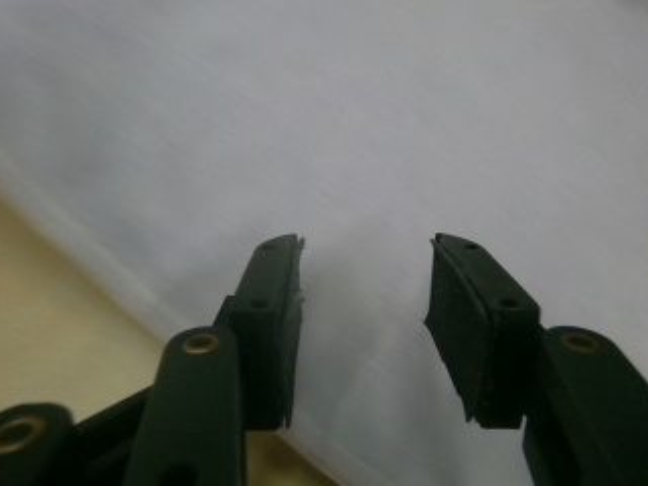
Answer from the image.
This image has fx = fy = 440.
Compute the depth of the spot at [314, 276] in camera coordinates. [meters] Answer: 0.144 m.
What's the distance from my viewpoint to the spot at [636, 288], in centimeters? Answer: 17.7 cm.
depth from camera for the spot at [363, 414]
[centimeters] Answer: 12.7 cm.
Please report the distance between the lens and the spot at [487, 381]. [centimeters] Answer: 7.5 cm.
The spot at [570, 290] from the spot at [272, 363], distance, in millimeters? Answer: 142 mm.
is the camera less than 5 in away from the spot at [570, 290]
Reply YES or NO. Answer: NO.
